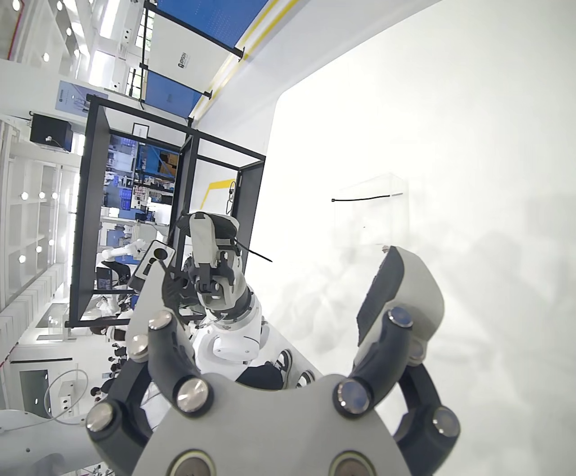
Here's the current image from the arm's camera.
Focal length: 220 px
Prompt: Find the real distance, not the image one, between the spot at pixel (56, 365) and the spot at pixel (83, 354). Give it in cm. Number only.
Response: 42.9

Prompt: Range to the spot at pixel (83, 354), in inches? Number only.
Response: 135.8

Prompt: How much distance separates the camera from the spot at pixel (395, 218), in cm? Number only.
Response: 30.7

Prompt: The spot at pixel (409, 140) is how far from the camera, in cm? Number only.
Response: 29.9

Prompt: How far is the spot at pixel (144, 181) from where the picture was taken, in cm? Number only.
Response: 392.7

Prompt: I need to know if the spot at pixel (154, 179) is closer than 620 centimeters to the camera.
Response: yes

